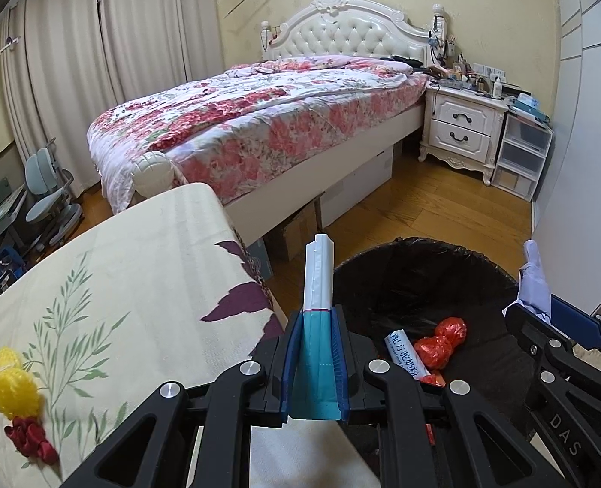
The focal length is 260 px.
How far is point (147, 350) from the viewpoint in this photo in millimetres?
152

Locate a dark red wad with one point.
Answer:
(31, 438)

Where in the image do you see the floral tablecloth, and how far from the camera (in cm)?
[140,289], 19.6 cm

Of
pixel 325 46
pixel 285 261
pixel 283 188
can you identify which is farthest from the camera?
pixel 325 46

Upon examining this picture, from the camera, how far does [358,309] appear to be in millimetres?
306

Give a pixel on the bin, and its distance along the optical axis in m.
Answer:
(463, 260), 0.274 m

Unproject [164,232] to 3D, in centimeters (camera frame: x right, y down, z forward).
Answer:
(-14.4, -1.3, 25.4)

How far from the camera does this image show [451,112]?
1.29 m

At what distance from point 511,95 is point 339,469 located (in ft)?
6.61

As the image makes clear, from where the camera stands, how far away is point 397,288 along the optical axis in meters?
0.32

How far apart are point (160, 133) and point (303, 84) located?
0.55m

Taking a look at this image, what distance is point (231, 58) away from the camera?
2.61m

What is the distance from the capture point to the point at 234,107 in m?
0.66

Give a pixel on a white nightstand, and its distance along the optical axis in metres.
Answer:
(463,132), 1.303 metres

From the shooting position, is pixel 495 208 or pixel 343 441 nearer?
pixel 343 441

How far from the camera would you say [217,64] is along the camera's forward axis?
8.249ft

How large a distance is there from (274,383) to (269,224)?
0.80m

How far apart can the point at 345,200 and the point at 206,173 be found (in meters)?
0.79

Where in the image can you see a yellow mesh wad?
[11,384]

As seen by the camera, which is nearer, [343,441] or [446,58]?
[343,441]

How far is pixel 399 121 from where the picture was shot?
1257 millimetres

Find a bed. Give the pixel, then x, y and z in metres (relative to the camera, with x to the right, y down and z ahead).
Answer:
[261,122], at (-0.109, -0.327, 0.651)

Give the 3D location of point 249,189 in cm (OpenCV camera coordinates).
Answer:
(-14.4, -15.4, 72.1)
